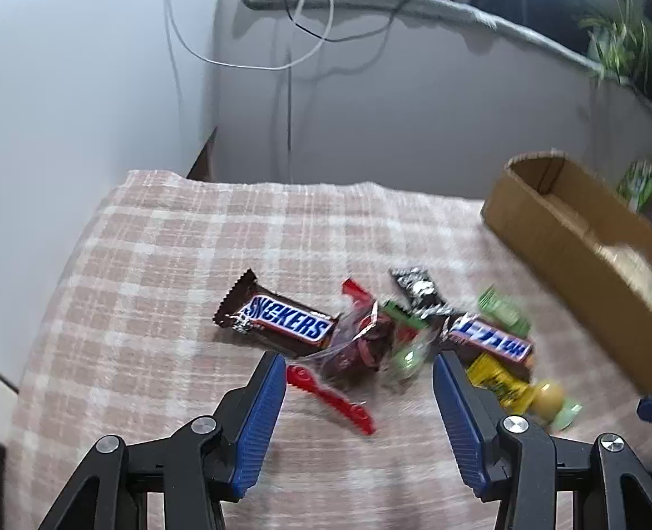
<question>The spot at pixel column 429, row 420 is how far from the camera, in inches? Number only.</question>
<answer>6.7</answer>
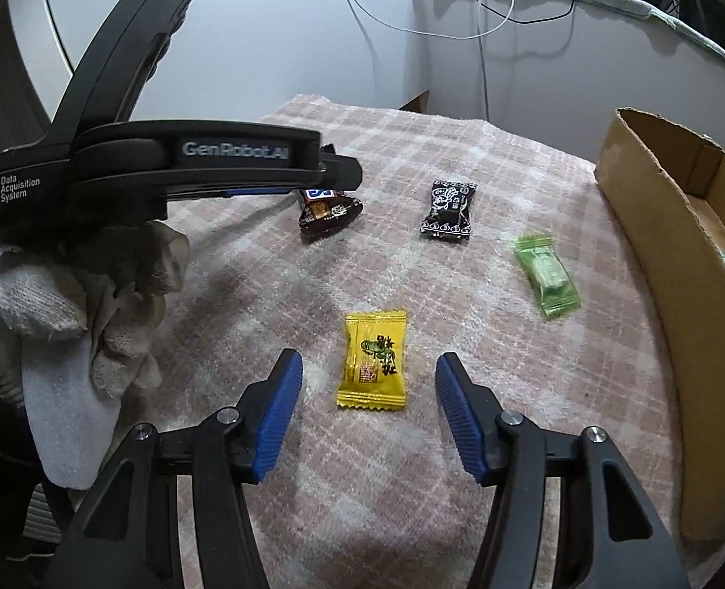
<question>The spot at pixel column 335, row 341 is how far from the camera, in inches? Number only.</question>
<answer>5.5</answer>
